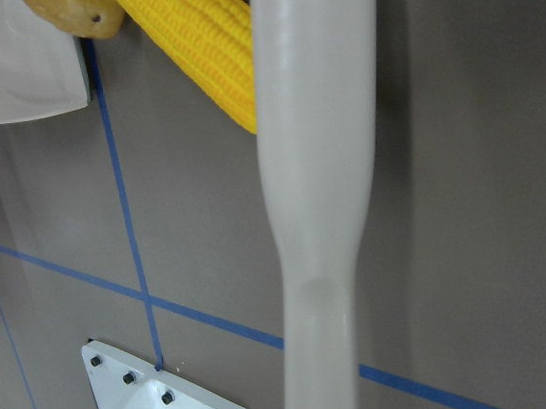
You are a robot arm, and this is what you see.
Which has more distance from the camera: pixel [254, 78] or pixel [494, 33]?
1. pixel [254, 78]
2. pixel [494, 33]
2
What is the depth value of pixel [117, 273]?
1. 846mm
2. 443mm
2
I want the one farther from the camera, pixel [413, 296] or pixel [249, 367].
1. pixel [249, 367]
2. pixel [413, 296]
1
